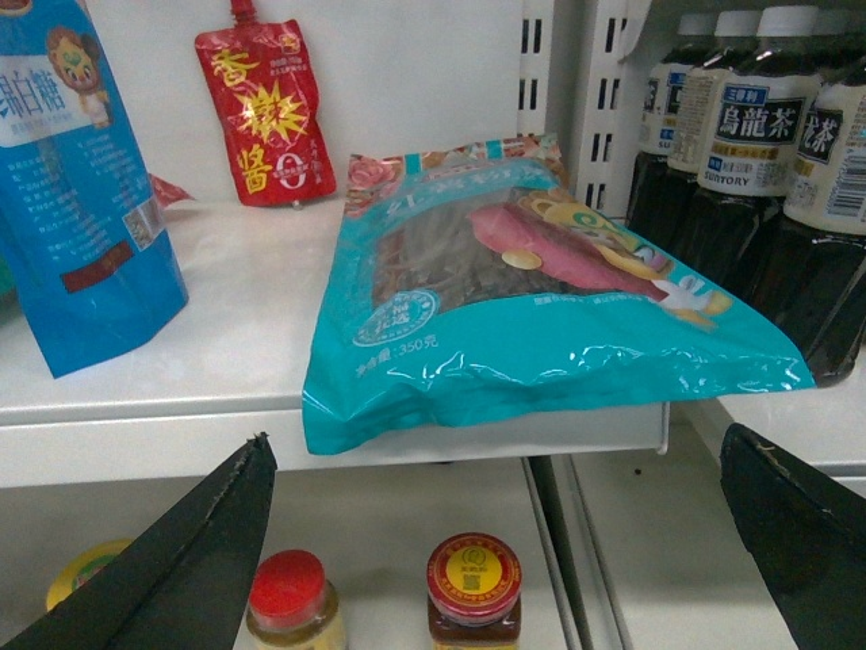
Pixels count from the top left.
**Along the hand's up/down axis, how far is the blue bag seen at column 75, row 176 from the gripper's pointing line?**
0.5 centimetres up

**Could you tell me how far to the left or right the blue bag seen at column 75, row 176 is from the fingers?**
18.2 centimetres to the left

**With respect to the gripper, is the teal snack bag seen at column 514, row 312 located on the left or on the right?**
right

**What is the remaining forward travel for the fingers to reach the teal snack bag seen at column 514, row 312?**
13.1 centimetres

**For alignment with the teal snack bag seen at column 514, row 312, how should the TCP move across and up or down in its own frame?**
2.2 centimetres to the right and 3.9 centimetres down

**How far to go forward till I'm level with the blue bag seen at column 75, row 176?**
18.6 centimetres

